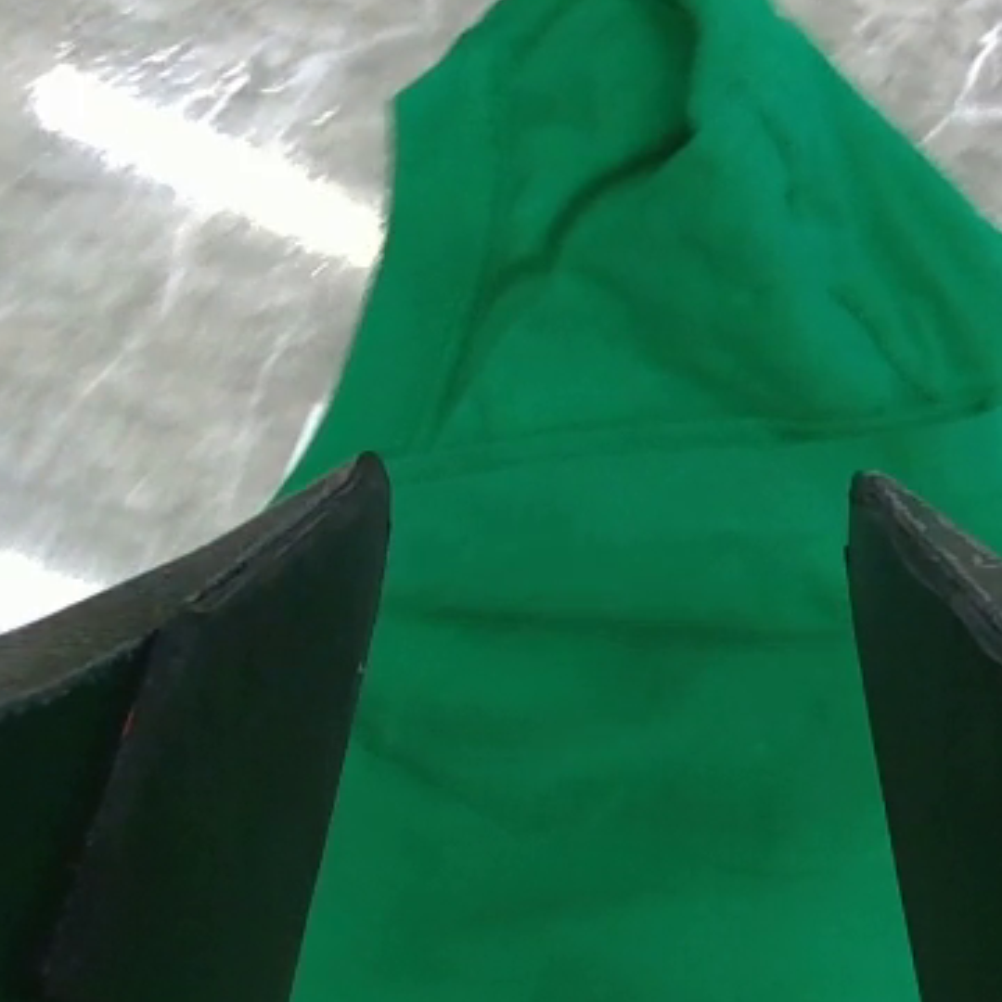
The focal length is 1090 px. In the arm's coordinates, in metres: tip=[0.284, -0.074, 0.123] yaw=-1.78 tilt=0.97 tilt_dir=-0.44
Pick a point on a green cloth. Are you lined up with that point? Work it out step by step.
Green cloth: at (683, 293)
Spot straight below the gripper: (494, 463)
Offset right in the image ≈ 0.039 m
Offset up in the image ≈ 0.039 m
Image right, in the arm's axes = (cos(yaw), sin(yaw)) = (cos(-1.78), sin(-1.78)) = (-0.208, -0.978)
Image up, in the arm's axes = (-sin(yaw), cos(yaw)) = (0.978, -0.208)
Move = offset right · image right + offset up · image up = 0.039 · (-0.208, -0.978) + 0.039 · (0.978, -0.208) = (0.030, -0.046) m
Goal = tip + move = (0.284, -0.074) + (0.030, -0.046) = (0.314, -0.120) m
Length of the move = √(0.030² + (-0.046)²) = 0.055 m
Lined up (within 0.02 m)? 0.055 ≥ 0.02, so no
